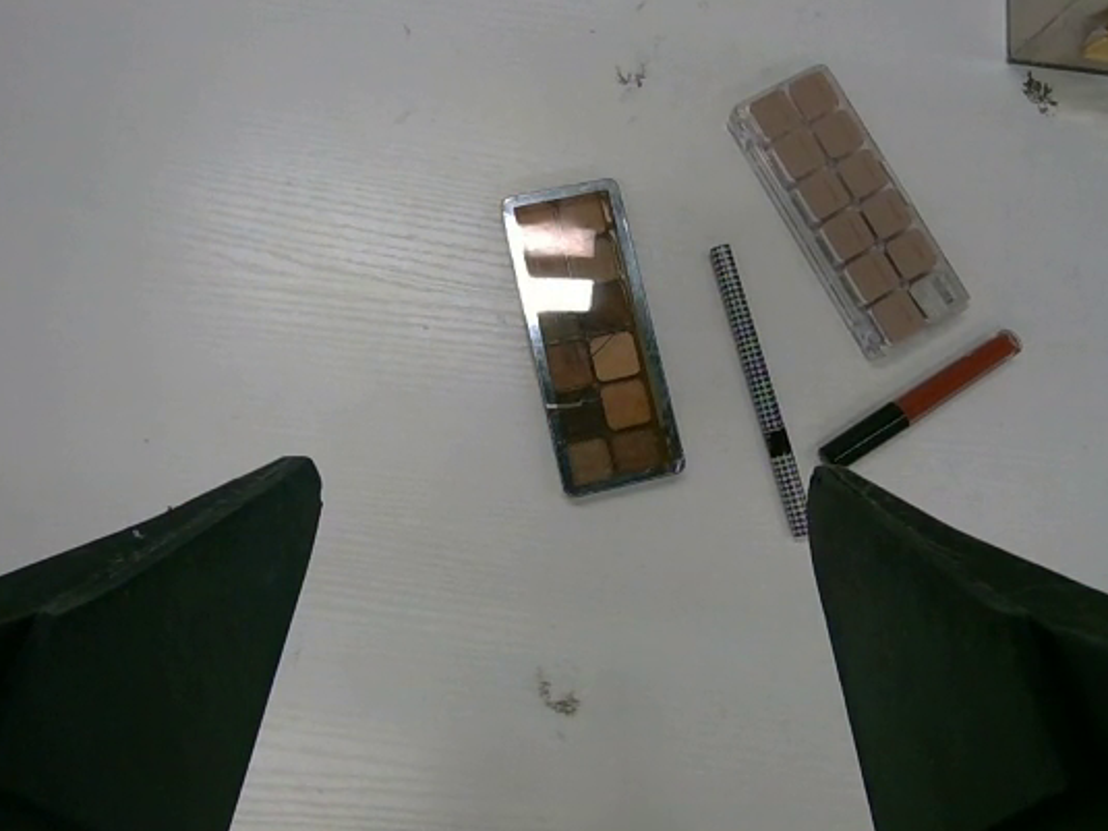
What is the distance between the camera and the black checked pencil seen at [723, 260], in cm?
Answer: 35.1
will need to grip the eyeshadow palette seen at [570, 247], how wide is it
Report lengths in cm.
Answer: 5.2
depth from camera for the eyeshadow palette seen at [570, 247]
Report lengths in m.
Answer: 0.347
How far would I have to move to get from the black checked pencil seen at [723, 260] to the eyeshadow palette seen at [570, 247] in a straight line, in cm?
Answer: 6.7
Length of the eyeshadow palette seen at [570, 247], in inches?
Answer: 5.0
